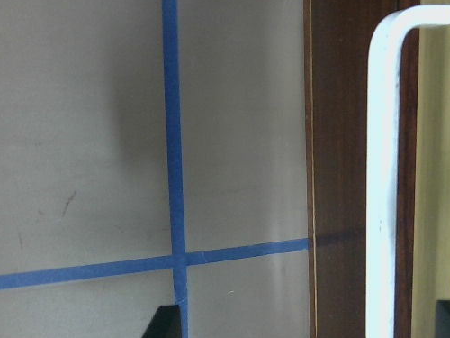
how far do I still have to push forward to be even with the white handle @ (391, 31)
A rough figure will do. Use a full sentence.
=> In the pointing direction, the distance still to close between the jaws and the white handle @ (391, 31) is 1 cm.
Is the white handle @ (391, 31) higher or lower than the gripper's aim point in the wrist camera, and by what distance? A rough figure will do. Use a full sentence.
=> In the wrist view, the vertical jog that puts the tool tip in line with the white handle @ (391, 31) is 11 cm up.
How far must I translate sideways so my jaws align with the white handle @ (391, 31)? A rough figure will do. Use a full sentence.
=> Seen from the wrist camera, the white handle @ (391, 31) is offset from the fingertips by 3 cm right.
